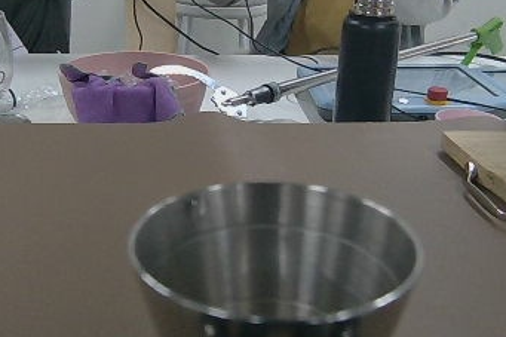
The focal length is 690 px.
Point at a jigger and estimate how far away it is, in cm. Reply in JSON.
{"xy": [279, 282], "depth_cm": 21.0}
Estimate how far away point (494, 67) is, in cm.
122.3
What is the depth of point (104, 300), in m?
0.399
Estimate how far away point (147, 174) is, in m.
0.569
